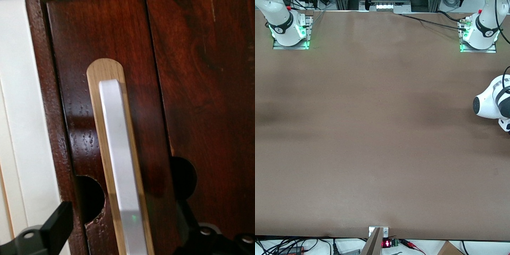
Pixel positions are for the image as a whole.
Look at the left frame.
Required end-effector translation to the pale wood strip at (x=105, y=68)?

Left by 12 mm; up by 99 mm; forward by 11 mm.

Give the vertical distance between the gripper's pointing direction and the white loop handle at (x=120, y=170) in the hand-mounted camera view.

Up by 30 mm.

